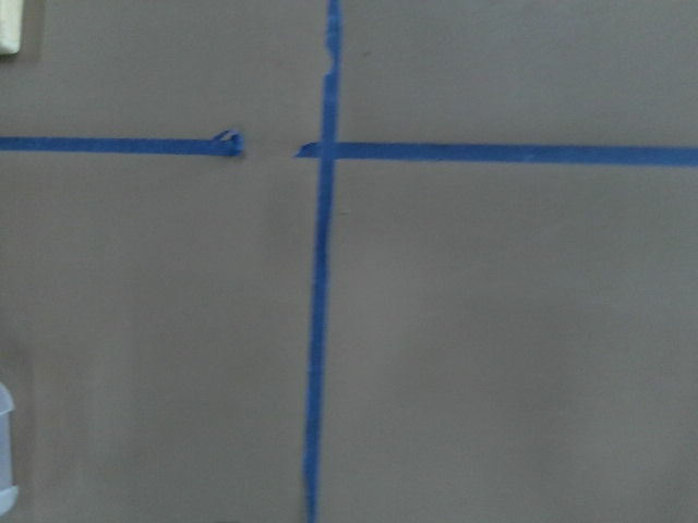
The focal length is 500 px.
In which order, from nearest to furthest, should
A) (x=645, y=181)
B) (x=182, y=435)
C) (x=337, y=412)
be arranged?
1. (x=645, y=181)
2. (x=337, y=412)
3. (x=182, y=435)

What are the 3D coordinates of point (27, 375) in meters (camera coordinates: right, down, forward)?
(-0.226, 0.081, 0.352)

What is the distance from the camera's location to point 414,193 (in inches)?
11.51

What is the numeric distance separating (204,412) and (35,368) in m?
0.131

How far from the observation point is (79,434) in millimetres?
342

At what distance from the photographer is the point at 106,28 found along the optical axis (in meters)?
0.339

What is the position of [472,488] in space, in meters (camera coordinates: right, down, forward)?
(0.069, 0.129, 0.284)

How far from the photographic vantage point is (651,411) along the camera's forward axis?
0.264 meters

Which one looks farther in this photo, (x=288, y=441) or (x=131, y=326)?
(x=131, y=326)

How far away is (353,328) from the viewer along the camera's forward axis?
0.985 ft

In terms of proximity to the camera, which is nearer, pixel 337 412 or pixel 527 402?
pixel 527 402

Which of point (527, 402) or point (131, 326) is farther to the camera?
point (131, 326)

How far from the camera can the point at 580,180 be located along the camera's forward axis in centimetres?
27.3

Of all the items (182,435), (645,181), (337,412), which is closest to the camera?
(645,181)

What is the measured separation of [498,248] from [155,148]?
22.6 centimetres

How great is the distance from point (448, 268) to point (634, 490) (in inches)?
5.99

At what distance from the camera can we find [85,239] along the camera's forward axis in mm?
342

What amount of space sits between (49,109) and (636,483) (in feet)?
1.415

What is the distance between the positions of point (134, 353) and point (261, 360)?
0.089 metres

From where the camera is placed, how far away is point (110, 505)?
1.103 ft

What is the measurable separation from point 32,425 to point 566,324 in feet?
1.172

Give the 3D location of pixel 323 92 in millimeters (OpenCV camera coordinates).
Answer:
(-16, -102, 305)

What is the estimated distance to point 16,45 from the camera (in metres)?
0.352
